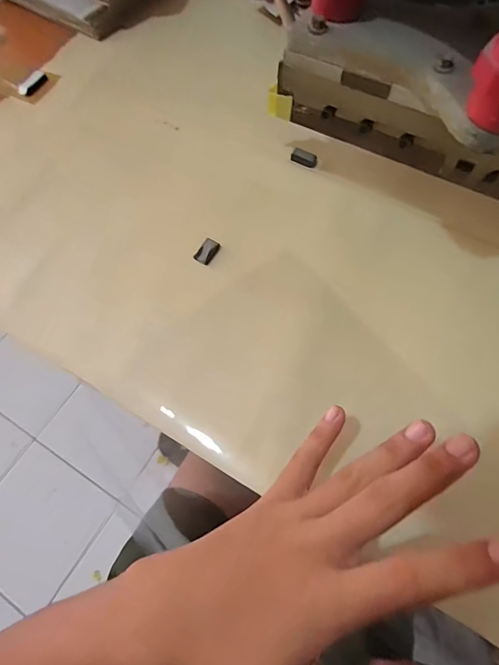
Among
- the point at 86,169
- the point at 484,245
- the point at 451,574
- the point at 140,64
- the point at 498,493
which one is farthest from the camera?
the point at 140,64

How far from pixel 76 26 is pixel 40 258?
334mm

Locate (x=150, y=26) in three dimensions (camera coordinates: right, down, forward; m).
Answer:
(-0.123, -0.380, 0.494)

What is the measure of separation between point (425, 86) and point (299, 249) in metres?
0.142

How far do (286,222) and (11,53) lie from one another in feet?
1.537

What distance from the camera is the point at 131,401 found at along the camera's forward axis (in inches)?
11.40

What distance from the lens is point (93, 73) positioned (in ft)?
1.495

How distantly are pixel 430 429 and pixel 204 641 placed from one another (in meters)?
0.146

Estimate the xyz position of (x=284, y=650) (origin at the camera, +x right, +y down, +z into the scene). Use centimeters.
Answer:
(1.5, 13.5, 17.0)

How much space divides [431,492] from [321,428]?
0.214 feet

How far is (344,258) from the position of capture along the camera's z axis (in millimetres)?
328

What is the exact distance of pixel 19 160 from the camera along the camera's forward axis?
14.75 inches

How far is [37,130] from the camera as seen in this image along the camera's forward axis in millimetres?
407

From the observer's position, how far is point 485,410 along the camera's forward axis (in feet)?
0.868

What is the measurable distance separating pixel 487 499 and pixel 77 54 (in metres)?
0.597

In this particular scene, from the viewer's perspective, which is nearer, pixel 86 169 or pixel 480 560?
pixel 480 560

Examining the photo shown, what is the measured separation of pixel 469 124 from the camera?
8.10 inches

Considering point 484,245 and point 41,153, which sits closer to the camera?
point 484,245

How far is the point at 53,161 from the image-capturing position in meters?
0.379

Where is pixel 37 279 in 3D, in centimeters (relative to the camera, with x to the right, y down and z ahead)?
(-18.0, -4.5, 33.8)

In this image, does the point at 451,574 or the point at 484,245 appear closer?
the point at 451,574

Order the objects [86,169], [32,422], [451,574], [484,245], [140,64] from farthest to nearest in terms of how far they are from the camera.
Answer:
[32,422]
[140,64]
[86,169]
[484,245]
[451,574]

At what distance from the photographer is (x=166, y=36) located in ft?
1.590
